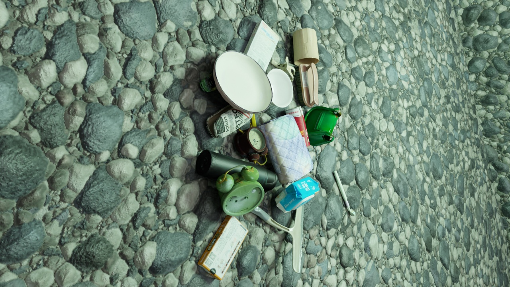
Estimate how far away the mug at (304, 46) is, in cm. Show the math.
Endpoints: (305, 28), (305, 64)
Real span ≈ 12.4 cm
Span in the image = 64 - 28 = 36 px
Focal length ≈ 370 px
Depth = focal length * real span / span in the image = 370 * 12.4 / 36 = 127.4 cm
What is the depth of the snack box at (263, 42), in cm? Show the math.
Endpoints: (261, 20), (265, 71)
Real span ≈ 15.8 cm
Span in the image = sqrt((265 - 261)^2 + (71 - 20)^2) = 51 px
Depth = focal length * real span / span in the image = 370 * 15.8 / 51 = 114.6 cm
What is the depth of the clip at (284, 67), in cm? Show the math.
Endpoints: (271, 58), (294, 78)
Real span ≈ 9.6 cm
Span in the image = sqrt((294 - 271)^2 + (78 - 58)^2) = 30 px
Depth = focal length * real span / span in the image = 370 * 9.6 / 30 = 118.4 cm
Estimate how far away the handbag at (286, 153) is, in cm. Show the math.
Endpoints: (274, 119), (299, 179)
Real span ≈ 19.6 cm
Span in the image = sqrt((299 - 274)^2 + (179 - 119)^2) = 65 px
Depth = focal length * real span / span in the image = 370 * 19.6 / 65 = 111.6 cm
